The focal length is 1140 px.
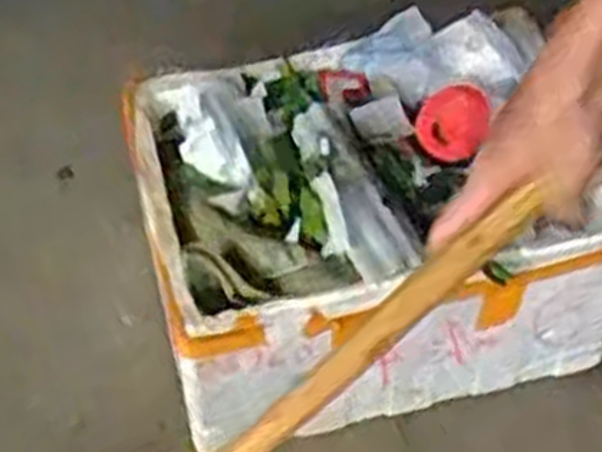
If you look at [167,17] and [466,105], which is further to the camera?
[167,17]

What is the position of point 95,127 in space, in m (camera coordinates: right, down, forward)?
(-0.361, -0.174, 2.049)

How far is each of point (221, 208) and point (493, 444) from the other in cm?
49.6

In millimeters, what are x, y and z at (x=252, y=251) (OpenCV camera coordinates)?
(-57, 30, 1352)

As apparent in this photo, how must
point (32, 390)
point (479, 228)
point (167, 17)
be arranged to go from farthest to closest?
point (167, 17), point (32, 390), point (479, 228)

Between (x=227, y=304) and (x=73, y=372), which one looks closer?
(x=227, y=304)

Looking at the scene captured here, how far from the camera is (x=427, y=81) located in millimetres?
1566

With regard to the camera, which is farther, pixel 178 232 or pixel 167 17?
pixel 167 17

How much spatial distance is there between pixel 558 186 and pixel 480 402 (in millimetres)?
928

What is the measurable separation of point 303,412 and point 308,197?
1.727 feet

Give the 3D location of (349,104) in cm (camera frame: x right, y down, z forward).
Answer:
(6.6, -16.4, 154.0)

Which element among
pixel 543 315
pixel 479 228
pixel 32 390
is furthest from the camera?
pixel 32 390

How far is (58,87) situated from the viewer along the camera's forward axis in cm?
206.5

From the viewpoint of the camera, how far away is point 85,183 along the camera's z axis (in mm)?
1777

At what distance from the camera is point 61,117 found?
6.847ft

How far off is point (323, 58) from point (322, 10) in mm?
570

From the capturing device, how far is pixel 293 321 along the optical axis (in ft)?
4.35

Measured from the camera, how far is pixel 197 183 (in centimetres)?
147.4

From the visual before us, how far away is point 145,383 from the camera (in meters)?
1.61

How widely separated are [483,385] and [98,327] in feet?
1.82

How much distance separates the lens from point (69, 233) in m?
1.74

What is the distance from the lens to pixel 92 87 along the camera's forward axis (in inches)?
81.51

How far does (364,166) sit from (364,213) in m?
0.07
